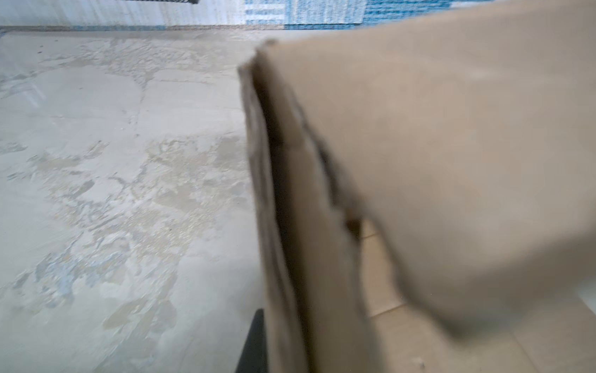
the surface at (123, 191) vs the surface at (12, 86) closest = surface at (123, 191)
the surface at (3, 365) camera distance (cm) = 13
estimated depth of the surface at (263, 23) (cm) = 40
distance from the surface at (263, 23) to the surface at (211, 298) (cm) = 41
